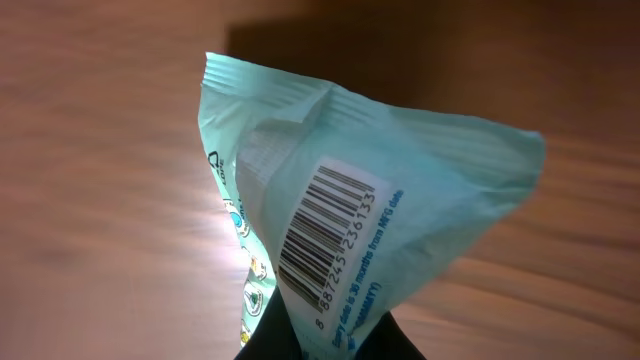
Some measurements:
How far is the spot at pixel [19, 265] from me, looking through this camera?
0.146 m
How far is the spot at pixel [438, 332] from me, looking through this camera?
0.150 m
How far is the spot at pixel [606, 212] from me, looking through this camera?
0.124 m
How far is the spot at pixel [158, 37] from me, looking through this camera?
0.107 m
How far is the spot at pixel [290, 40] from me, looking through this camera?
0.106 m
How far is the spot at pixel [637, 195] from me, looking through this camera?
0.121 m
